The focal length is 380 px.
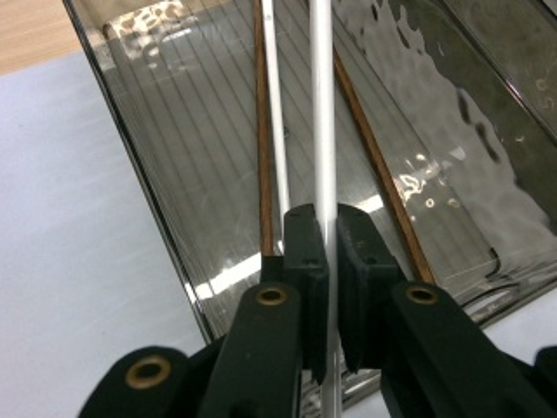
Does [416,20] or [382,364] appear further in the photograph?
[416,20]

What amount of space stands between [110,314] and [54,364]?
3.4cm

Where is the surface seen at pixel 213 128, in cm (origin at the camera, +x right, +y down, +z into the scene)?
(-3.9, -4.9, 22.9)

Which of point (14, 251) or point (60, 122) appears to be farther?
point (60, 122)

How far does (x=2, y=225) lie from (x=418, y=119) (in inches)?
9.54

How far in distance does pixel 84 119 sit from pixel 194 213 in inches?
3.66

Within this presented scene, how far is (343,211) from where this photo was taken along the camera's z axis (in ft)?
0.353

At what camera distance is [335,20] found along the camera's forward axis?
0.257m

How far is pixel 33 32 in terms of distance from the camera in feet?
0.885

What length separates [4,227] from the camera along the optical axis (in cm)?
21.0

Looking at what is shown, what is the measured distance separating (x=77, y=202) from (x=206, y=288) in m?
0.089

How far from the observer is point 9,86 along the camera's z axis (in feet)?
0.786

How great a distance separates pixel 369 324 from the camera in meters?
0.078

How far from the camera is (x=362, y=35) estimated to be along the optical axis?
241 millimetres

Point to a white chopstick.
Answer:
(322, 122)

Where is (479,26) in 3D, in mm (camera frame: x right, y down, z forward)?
(111, -101, 203)

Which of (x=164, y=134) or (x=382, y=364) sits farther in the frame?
(x=164, y=134)

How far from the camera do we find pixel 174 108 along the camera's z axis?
9.21 inches
